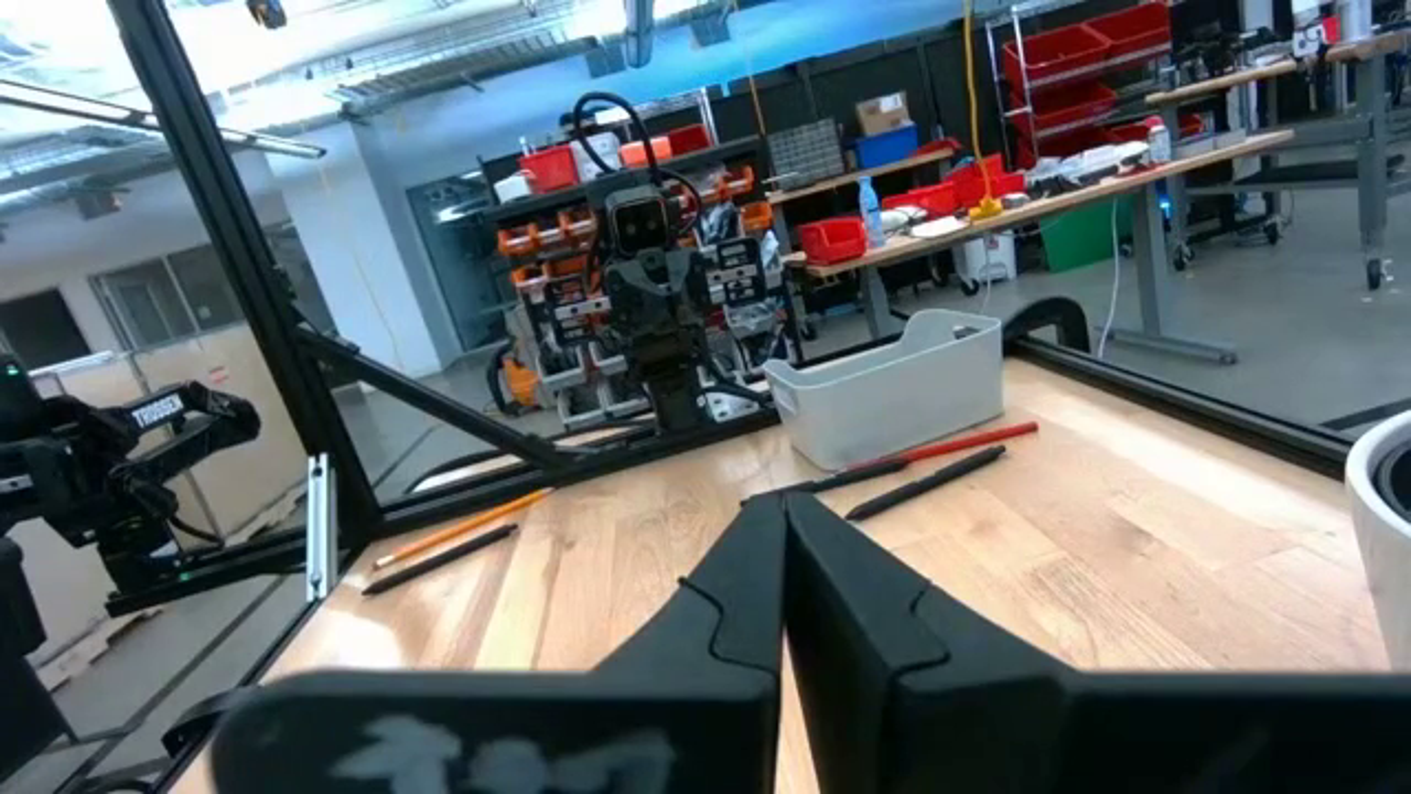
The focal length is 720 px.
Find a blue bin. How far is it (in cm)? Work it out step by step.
Pixel: (889, 146)
Edge pixels: (858, 155), (917, 138)
Size in the image = √((917 − 858)² + (155 − 138)²) = 61 px
Real size ≈ 37.8 cm
Depth = focal length × real size / size in the image = 720 × 37.8 / 61 = 446.2 cm
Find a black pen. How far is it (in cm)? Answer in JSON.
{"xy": [986, 455], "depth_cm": 55.1}
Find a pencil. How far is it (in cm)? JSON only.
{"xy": [508, 508], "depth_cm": 73.5}
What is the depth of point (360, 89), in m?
4.706
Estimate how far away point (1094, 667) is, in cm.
32.5
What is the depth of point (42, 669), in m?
2.598
